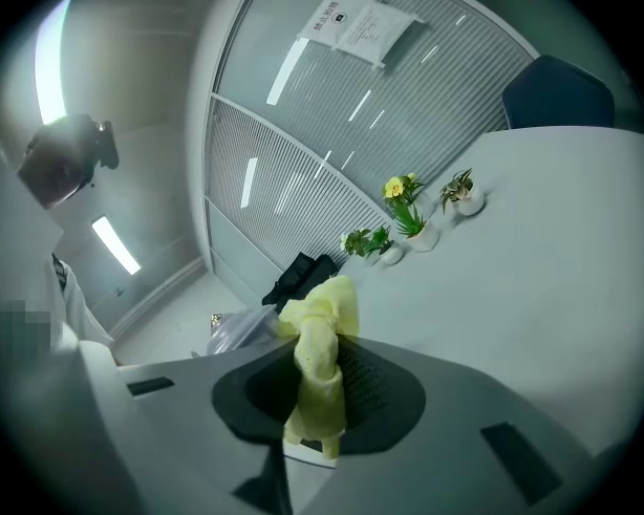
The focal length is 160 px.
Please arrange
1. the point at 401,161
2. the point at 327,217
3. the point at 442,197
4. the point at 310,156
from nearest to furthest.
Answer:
the point at 442,197 → the point at 401,161 → the point at 310,156 → the point at 327,217

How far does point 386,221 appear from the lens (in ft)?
2.645

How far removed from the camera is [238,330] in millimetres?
88

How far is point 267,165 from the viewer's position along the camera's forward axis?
0.964m

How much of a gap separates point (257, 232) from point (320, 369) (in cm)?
153.8

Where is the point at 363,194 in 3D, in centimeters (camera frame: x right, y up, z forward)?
(21.8, 33.1, 78.6)

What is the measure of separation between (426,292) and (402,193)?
0.271 metres

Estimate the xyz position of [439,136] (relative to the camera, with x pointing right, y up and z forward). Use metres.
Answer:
(0.498, 0.505, 0.476)

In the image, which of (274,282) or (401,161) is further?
(274,282)

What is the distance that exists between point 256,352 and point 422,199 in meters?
0.492

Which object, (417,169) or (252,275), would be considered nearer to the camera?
(417,169)

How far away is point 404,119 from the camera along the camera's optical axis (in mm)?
504

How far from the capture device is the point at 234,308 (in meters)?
3.141

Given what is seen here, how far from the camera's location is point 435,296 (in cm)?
19.6

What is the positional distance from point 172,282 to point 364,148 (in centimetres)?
395.2

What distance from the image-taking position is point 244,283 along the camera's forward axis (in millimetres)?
2408

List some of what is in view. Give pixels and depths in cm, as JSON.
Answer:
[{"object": "cloth", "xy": [320, 336], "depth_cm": 9.3}]

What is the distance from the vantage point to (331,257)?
115.4 cm
